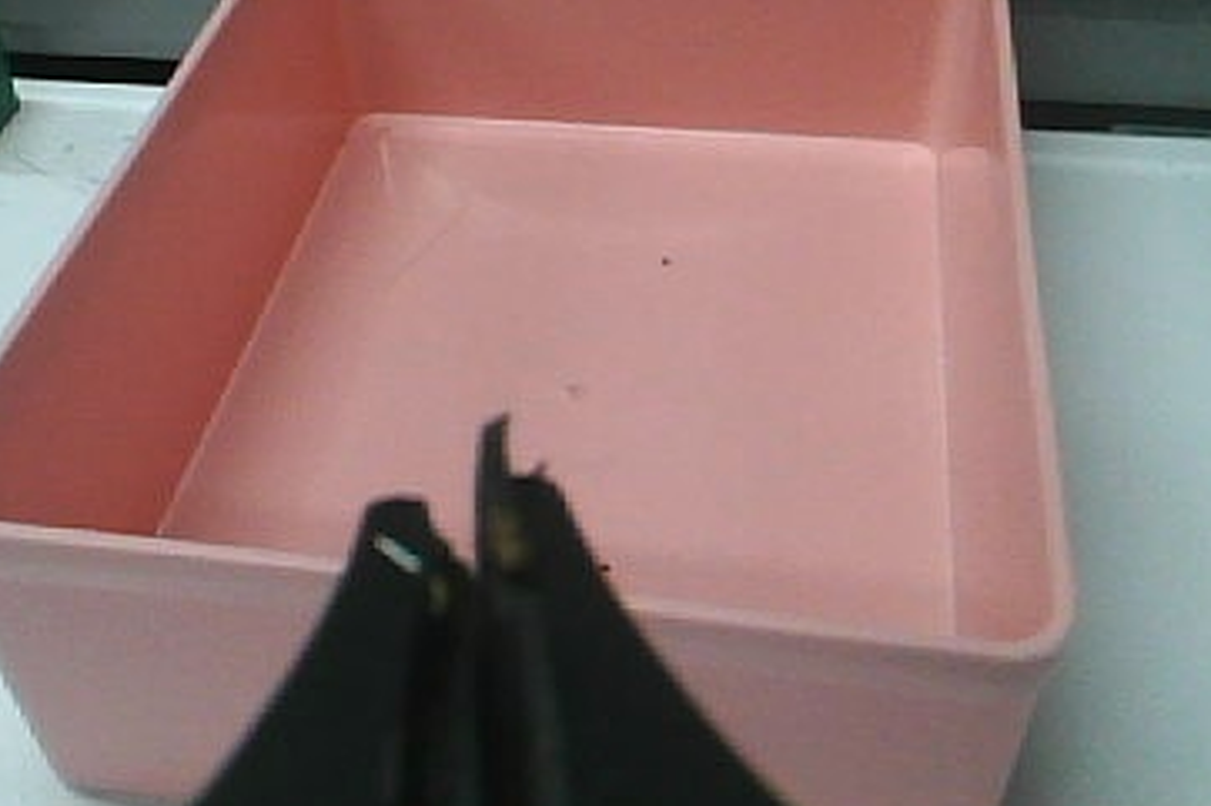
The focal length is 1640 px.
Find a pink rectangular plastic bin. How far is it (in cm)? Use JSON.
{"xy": [637, 165], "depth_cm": 59.6}
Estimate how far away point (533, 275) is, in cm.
54.9
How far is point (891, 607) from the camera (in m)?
0.428
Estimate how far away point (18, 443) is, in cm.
39.5
